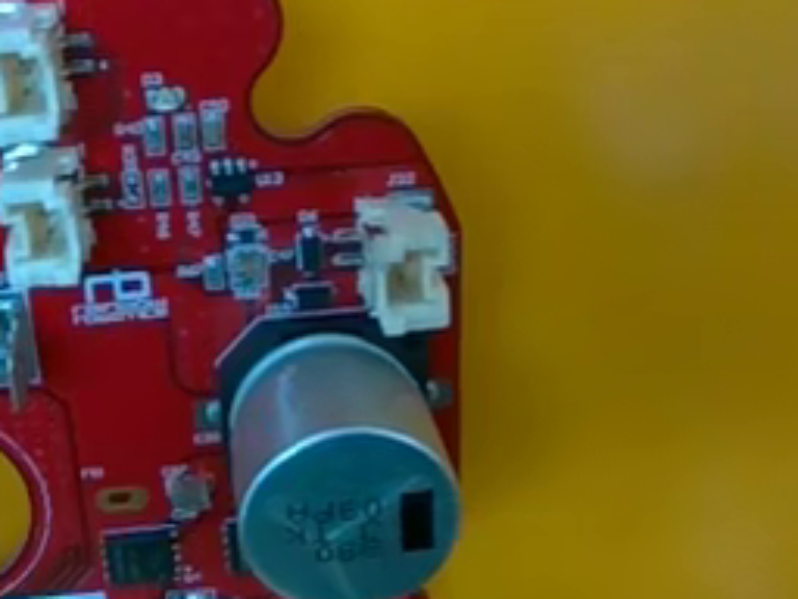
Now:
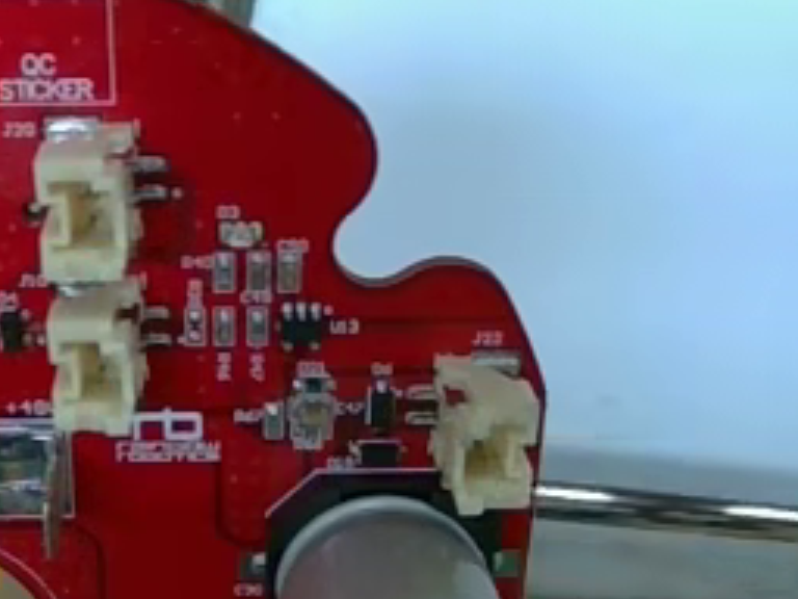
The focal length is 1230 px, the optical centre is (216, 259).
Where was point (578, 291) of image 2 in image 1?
out of view
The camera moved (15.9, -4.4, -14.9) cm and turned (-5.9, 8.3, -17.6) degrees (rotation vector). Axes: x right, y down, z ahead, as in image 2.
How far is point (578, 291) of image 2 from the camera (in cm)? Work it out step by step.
In image 1: out of view, so can't triangulate
Estimated depth ≈ 26.5 cm
